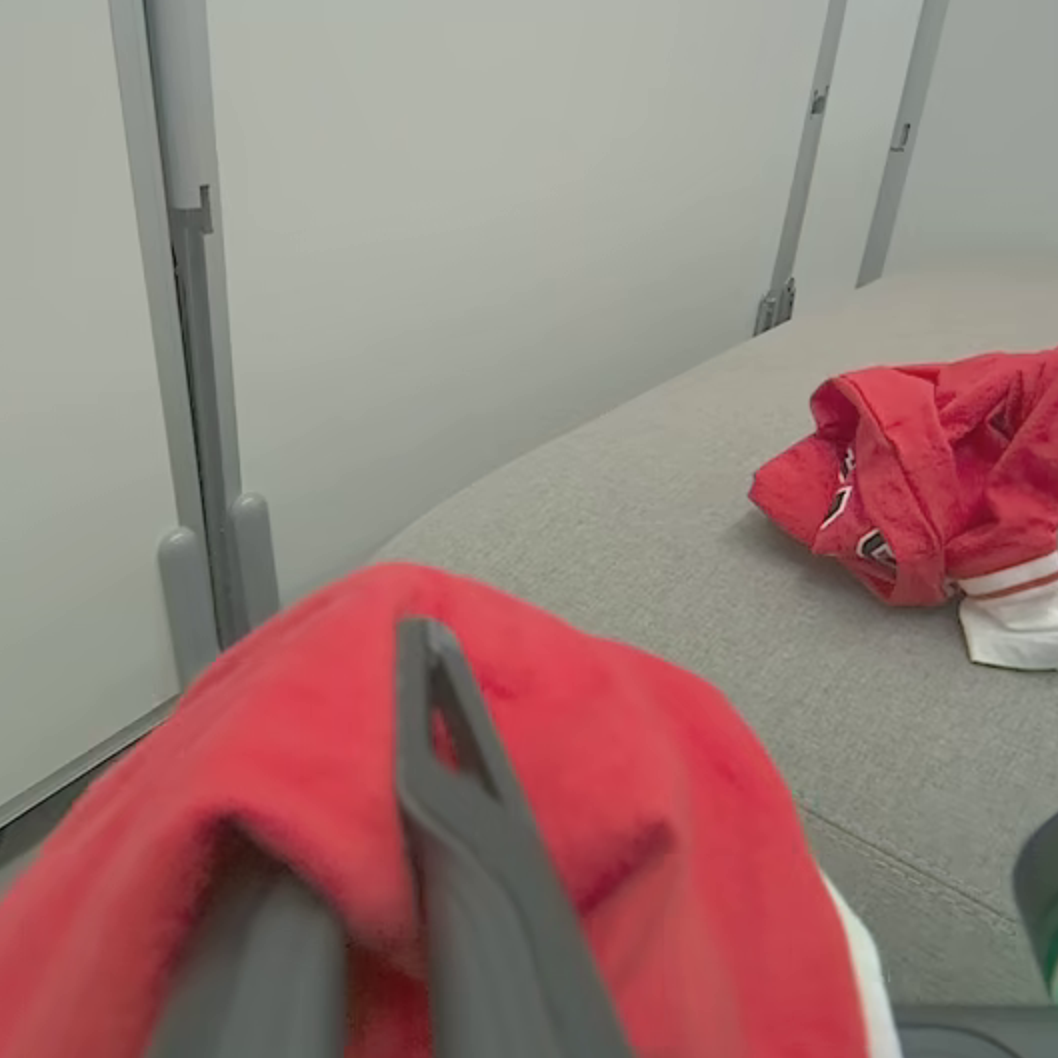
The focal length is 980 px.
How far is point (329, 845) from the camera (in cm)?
7.5
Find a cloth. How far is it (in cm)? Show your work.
Position in the image: (981, 481)
Edges: (969, 359), (969, 633)
Size in the image = 633 - 359 = 274 px
Real size ≈ 13.7 cm
Distance = focal length × real size / size in the image = 980 × 13.7 / 274 = 49.0 cm
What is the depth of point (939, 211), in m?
1.338
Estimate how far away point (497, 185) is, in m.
0.949
